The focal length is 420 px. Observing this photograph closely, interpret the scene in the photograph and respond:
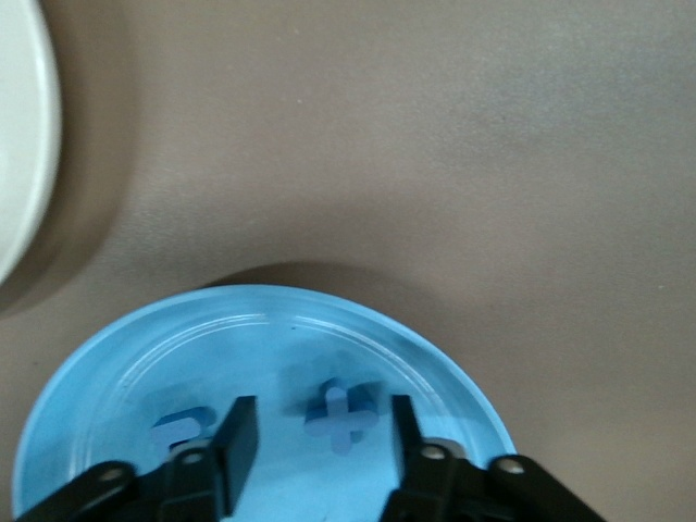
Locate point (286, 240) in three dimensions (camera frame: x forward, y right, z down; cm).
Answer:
(16.6, -2.5, -0.9)

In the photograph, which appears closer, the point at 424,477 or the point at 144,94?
the point at 424,477

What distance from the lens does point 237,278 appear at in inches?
6.71

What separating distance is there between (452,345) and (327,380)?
0.053 metres

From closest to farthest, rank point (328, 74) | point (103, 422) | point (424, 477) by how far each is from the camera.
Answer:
point (424, 477)
point (328, 74)
point (103, 422)

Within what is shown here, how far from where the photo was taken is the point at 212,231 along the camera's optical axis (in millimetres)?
167

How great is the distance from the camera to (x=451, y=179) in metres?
0.159

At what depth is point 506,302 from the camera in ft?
0.549

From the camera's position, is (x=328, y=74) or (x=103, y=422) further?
(x=103, y=422)

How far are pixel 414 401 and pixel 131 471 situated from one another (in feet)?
0.338

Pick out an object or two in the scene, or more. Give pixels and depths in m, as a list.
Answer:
- blue plate (98, 371): 0.163 m

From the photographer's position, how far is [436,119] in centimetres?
15.5

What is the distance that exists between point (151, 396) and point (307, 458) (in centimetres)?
7.1

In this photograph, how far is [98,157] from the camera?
0.163 metres

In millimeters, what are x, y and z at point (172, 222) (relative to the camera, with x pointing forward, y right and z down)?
(167, -71, -16)

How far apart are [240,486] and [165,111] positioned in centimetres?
13.6

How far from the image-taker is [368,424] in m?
0.169

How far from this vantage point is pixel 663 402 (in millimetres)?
173
